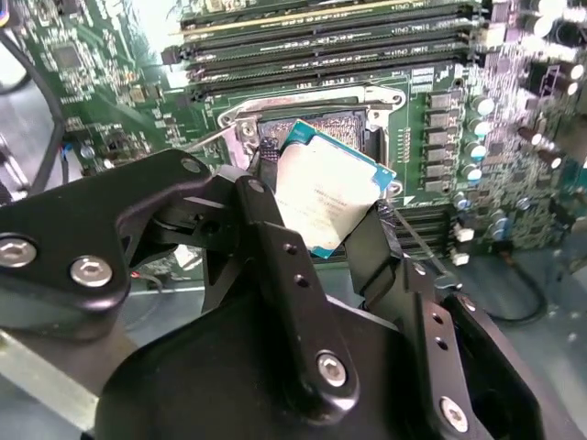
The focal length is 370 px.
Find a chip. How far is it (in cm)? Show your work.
Position in the image: (66, 55)
Edges: (55, 60), (78, 54)
Apparent span = √((78 - 55)² + (60 - 54)²) = 24 px
Actual span ≈ 1.3 cm
Distance from the camera = focal length × actual span / apparent span = 370 × 1.3 / 24 = 20.0 cm
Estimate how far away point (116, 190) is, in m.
0.08
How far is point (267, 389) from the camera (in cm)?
6.1
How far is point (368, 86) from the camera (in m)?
0.19
